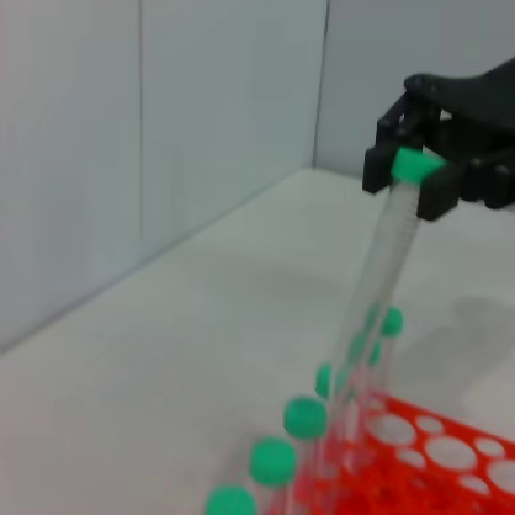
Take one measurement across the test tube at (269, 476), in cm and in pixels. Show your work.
True span ~ 2.0 cm
Opposite edges: (250, 476), (295, 476)
Apparent span = 295 - 250 = 45 px
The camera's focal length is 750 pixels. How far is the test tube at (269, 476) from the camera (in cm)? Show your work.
Depth = focal length * true span / apparent span = 750 * 2.0 / 45 = 33.3 cm
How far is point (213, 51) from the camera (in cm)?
75.8
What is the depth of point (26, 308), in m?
0.613
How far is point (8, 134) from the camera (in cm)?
54.5
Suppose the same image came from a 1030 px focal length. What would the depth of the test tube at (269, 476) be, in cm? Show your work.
Depth = focal length * true span / apparent span = 1030 * 2.0 / 45 = 45.8 cm
